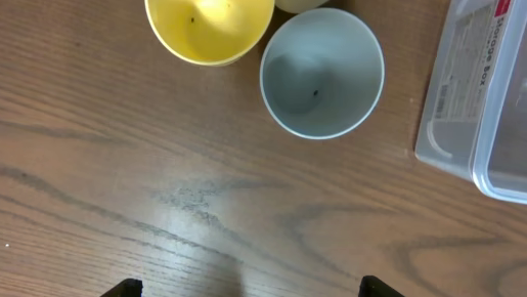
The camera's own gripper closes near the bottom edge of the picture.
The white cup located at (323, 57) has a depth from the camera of 0.268 m.
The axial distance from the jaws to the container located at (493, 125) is 0.122 m.
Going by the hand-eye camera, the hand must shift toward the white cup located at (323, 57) up.
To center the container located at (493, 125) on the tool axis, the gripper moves 0.152 m right and 0.012 m up.
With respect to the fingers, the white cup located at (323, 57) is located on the right.
